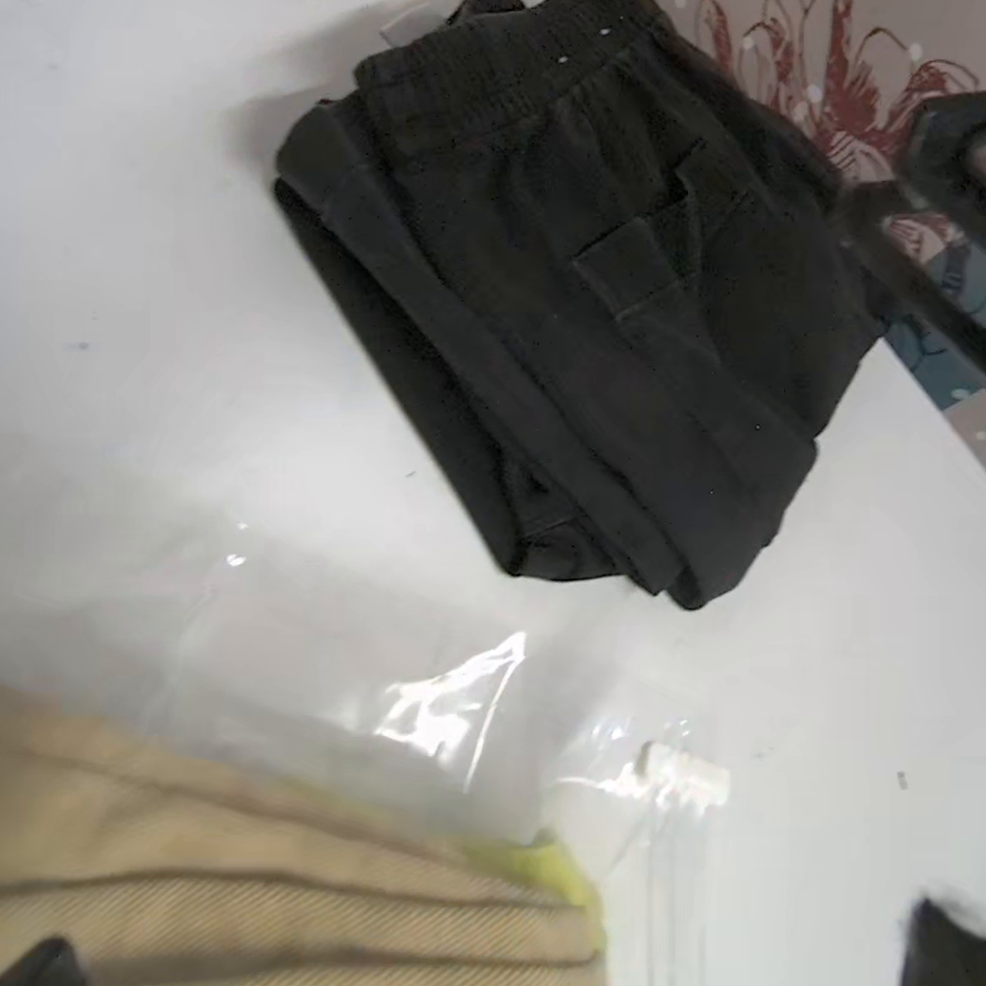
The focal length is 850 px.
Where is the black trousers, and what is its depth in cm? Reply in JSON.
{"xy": [611, 306], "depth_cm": 35.9}
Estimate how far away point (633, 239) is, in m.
0.38
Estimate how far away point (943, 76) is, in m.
0.49
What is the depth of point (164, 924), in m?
0.19
